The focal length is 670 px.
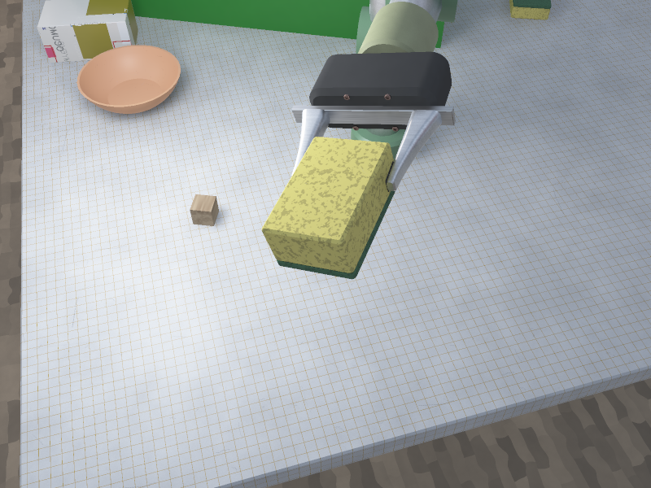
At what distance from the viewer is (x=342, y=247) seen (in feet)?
1.422

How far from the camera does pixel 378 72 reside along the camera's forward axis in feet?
1.744

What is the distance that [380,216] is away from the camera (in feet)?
1.582

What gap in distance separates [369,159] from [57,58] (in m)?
0.706

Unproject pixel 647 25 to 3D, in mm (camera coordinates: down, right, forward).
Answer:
(-341, 502, 1048)

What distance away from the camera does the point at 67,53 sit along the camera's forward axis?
98.6 centimetres

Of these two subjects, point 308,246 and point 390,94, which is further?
point 390,94

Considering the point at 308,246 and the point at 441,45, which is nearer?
the point at 308,246

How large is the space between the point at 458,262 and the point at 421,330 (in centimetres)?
10.2

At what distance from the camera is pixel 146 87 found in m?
0.951

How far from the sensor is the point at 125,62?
37.83 inches

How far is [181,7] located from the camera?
41.23 inches

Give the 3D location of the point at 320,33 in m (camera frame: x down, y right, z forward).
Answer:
(-0.324, -0.008, 1.035)

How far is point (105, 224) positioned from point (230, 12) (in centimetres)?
43.0

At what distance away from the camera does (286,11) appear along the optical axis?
101.7cm

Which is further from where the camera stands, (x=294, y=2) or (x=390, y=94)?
(x=294, y=2)

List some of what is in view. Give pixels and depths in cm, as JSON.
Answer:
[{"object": "bowl", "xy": [129, 78], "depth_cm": 96.2}, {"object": "box", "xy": [85, 28], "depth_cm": 95.9}]

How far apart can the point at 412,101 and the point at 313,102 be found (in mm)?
83
